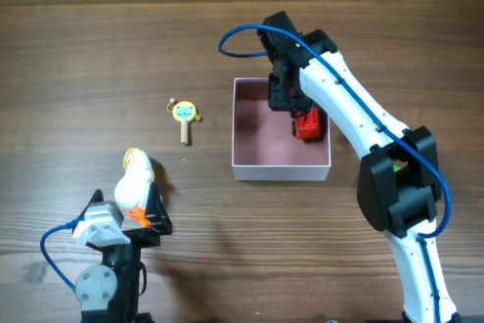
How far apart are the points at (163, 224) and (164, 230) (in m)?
0.025
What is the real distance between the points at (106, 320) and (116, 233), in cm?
13.8
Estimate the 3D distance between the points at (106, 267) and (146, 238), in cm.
10.2
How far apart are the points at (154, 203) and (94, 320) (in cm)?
19.2
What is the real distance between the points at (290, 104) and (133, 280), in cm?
41.0
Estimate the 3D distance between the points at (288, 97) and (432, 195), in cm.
32.1
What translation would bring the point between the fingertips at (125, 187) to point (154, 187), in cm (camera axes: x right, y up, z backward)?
5.2, 0.0, 1.7
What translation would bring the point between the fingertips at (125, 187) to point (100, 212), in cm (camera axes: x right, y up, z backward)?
-4.3, -4.3, -0.1
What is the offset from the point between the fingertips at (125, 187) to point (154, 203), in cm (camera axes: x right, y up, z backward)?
6.0, -2.3, 4.9
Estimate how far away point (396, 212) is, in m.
0.568
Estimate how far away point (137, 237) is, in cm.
68.4
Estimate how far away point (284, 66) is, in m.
0.655
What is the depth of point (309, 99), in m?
0.827
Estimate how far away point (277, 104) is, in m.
0.828
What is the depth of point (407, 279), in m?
0.650
